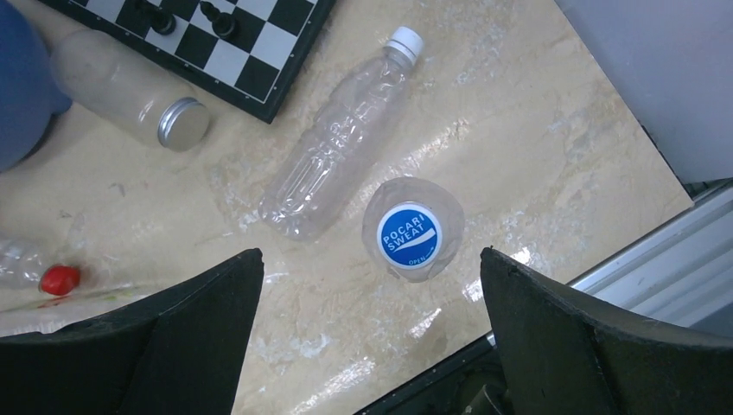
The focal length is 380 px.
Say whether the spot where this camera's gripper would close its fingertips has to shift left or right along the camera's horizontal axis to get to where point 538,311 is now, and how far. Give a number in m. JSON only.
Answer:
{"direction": "right", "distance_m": 0.046}

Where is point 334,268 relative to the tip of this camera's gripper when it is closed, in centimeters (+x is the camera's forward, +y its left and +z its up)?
(23.4, 3.7, -3.1)

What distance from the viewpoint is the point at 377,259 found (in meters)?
0.379

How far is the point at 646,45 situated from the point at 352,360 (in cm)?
39.3

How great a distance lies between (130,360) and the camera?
0.214 ft

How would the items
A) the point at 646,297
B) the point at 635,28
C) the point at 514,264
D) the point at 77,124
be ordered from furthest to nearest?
the point at 77,124 → the point at 646,297 → the point at 635,28 → the point at 514,264

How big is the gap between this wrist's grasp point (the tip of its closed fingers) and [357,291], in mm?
239

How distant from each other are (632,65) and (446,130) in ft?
0.577

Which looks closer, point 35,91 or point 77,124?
point 35,91

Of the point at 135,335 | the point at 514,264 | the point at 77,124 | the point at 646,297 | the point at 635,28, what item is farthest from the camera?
the point at 77,124

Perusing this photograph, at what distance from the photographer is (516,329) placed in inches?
4.47

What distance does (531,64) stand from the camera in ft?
1.191

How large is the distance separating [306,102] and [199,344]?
325 mm

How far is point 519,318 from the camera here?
0.366 feet

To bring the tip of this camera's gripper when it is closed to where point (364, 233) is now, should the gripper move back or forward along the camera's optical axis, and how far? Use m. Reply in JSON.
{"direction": "forward", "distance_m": 0.230}

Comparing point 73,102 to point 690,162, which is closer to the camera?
point 690,162

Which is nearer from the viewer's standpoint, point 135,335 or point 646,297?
point 135,335

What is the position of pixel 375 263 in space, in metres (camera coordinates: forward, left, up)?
(0.379, -0.002, -0.051)

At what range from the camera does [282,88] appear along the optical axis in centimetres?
36.1

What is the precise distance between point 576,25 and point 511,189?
173 millimetres

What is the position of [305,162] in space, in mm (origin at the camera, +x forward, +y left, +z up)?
(329, 59, 44)

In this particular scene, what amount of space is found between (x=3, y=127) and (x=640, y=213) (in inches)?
23.82

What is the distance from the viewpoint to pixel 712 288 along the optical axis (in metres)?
0.346

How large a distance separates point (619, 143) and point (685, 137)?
0.173ft

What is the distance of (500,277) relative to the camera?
127 mm

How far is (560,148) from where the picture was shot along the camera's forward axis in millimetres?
362

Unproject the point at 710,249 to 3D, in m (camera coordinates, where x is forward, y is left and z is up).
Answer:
(0.347, -0.316, -0.034)
